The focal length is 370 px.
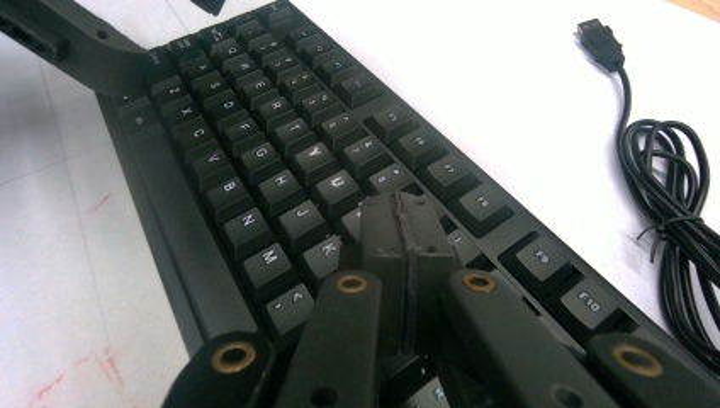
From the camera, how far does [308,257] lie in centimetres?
12.8

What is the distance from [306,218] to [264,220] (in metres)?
0.017

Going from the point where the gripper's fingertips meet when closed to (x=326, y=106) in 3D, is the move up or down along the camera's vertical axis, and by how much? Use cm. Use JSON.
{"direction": "up", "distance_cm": 5.4}

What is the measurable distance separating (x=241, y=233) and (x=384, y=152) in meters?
0.066

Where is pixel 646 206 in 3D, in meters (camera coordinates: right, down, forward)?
(0.124, 0.001, 0.157)

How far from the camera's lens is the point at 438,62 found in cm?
22.3

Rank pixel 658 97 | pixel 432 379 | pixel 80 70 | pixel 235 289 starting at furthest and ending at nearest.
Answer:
pixel 658 97, pixel 80 70, pixel 235 289, pixel 432 379

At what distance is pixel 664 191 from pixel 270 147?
0.169 m

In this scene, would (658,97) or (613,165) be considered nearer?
(613,165)

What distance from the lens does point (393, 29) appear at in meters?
0.244

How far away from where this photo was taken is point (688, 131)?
168 millimetres

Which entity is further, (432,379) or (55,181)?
(55,181)

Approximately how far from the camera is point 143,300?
14.4cm

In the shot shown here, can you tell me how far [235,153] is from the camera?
16.3 cm

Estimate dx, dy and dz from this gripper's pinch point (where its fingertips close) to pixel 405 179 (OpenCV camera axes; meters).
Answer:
(0.010, -0.018, 0.035)

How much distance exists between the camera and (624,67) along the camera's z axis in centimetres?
21.7

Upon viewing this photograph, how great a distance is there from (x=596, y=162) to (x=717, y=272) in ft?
0.217

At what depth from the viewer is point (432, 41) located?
0.235 meters

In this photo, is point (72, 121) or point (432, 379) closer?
point (432, 379)

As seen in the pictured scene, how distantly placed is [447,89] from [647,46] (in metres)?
0.135

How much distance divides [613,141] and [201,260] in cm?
19.9

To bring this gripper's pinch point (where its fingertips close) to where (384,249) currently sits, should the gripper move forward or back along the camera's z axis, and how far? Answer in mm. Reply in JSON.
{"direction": "back", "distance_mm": 35}

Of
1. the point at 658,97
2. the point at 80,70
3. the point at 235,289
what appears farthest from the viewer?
the point at 658,97

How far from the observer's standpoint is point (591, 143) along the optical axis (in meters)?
0.183

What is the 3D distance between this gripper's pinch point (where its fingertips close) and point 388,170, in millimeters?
43

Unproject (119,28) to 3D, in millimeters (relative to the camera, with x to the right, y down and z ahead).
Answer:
(-168, -124, 257)

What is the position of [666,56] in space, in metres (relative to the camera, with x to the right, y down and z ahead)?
(0.187, -0.089, 0.222)
